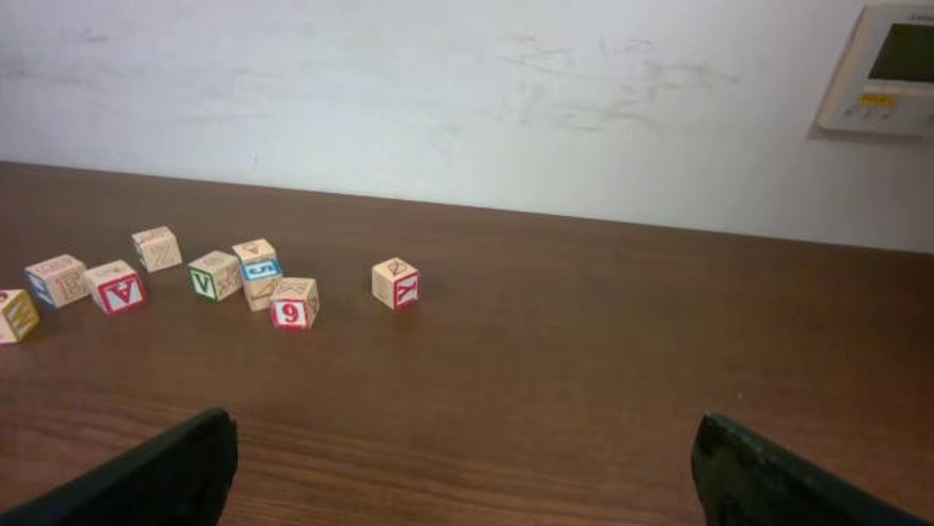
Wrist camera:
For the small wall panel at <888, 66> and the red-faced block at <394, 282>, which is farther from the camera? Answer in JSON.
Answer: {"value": "small wall panel"}
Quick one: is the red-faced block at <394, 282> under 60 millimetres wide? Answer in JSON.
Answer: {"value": true}
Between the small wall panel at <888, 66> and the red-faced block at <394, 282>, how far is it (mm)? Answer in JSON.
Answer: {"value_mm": 561}
